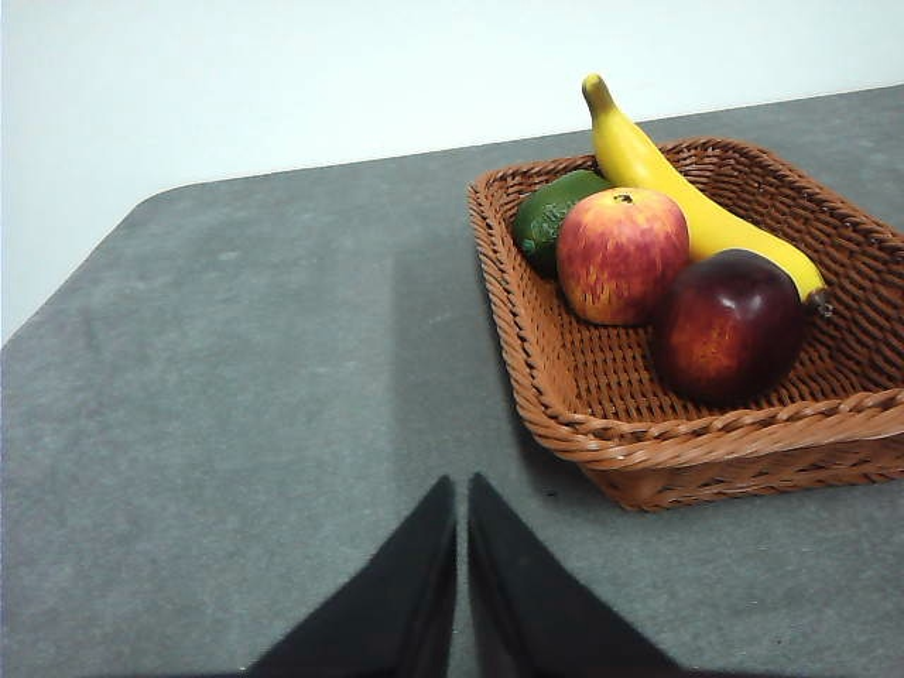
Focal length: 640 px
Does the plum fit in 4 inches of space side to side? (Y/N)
Y
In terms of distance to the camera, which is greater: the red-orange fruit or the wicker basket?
the red-orange fruit
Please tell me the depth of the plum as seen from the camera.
10.4 inches
